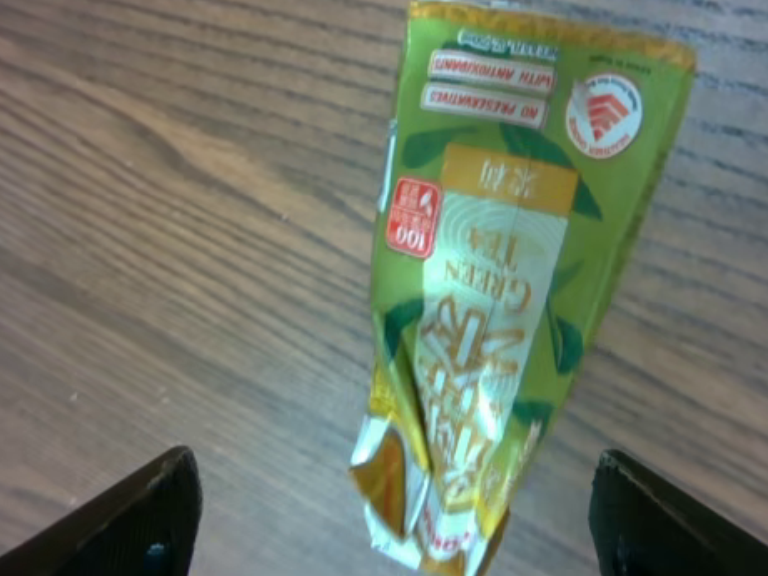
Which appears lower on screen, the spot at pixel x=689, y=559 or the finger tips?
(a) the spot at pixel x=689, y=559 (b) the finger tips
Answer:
a
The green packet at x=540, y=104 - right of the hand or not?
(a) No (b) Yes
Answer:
b
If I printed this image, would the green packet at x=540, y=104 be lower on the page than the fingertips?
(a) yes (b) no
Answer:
b
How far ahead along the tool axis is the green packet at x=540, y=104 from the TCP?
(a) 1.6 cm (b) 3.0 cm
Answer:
b
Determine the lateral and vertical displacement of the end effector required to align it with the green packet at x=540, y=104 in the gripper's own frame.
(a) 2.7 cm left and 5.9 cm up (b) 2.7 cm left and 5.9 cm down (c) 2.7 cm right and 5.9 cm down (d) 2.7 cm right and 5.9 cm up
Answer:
d
